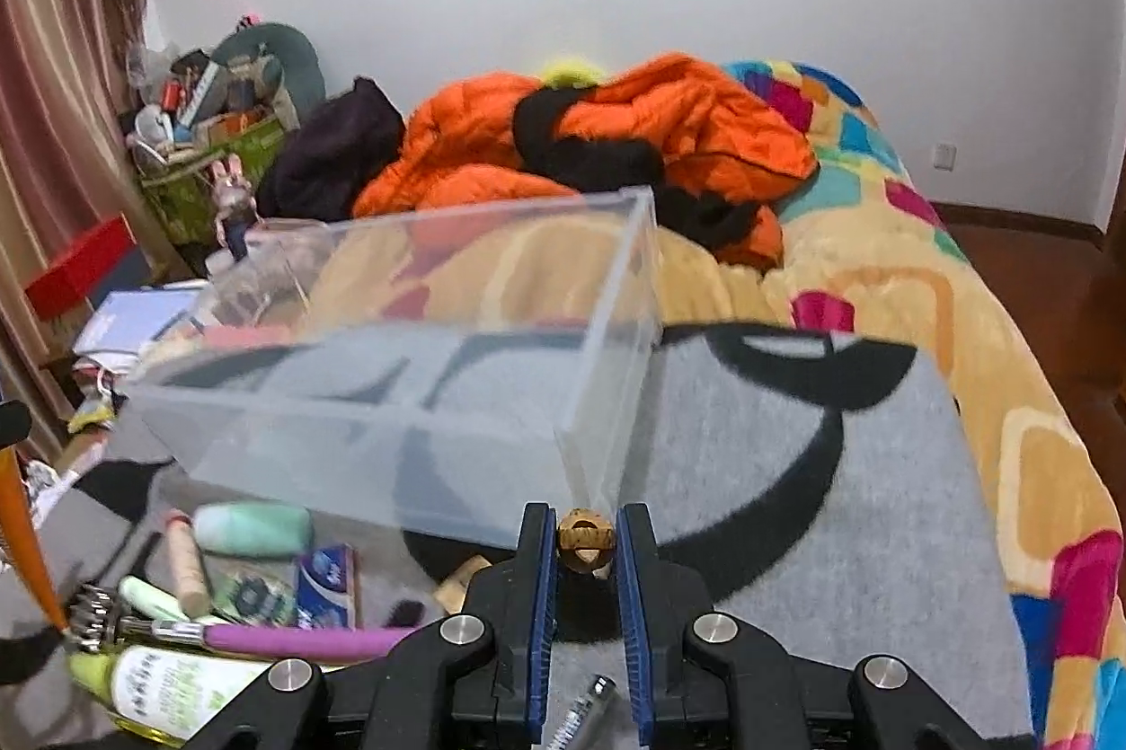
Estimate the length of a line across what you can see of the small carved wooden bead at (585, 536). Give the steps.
Actual size ≈ 1.5 cm
Edge pixels: (585, 509), (585, 574)
Size in the image = 574 - 509 = 65 px
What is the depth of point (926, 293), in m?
0.49
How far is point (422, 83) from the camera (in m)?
1.65
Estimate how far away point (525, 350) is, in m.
0.30
